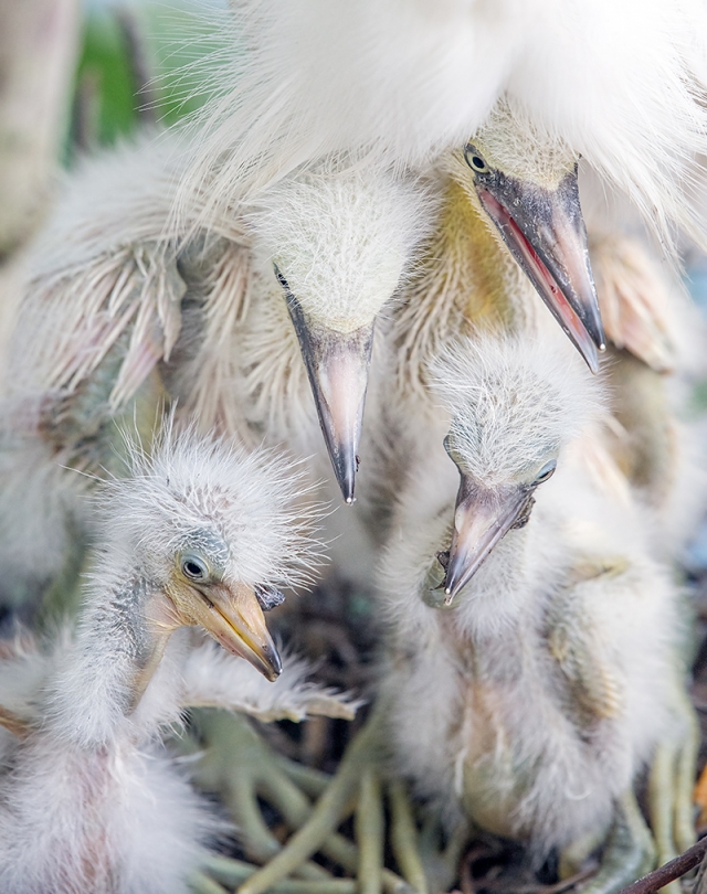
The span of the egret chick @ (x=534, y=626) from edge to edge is 8.4 cm.
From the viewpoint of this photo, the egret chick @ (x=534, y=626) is 45.8 cm away.
